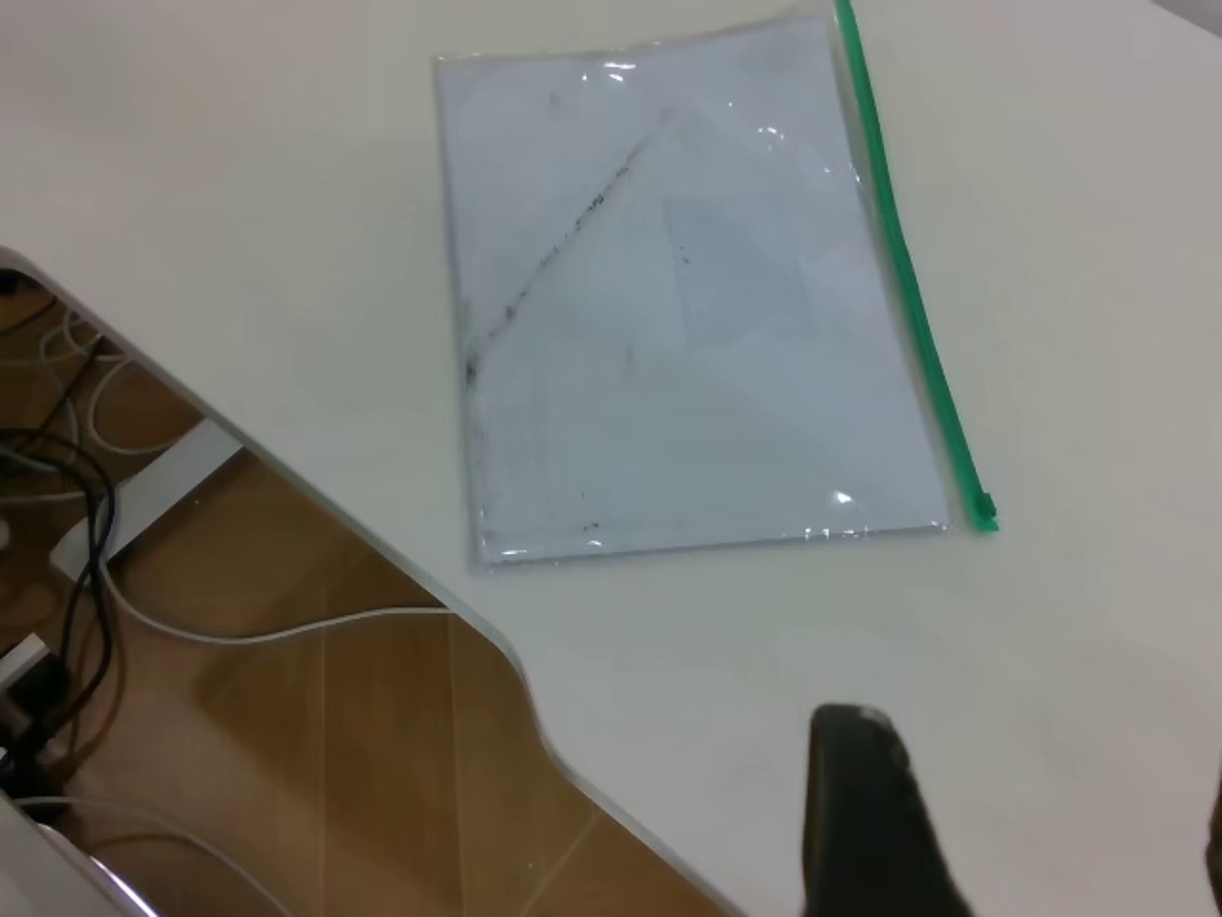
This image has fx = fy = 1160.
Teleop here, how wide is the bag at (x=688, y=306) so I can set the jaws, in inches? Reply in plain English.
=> The bag at (x=688, y=306) is roughly 8.7 in across.
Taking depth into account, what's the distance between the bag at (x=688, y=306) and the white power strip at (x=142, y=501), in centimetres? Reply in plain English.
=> The direct distance between the bag at (x=688, y=306) and the white power strip at (x=142, y=501) works out to 108.6 cm.
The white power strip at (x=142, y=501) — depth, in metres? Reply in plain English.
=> The white power strip at (x=142, y=501) lies at roughly 1.466 m from the camera.
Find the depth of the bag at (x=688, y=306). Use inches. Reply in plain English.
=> Looking through the camera, the bag at (x=688, y=306) is about 22.9 in away.
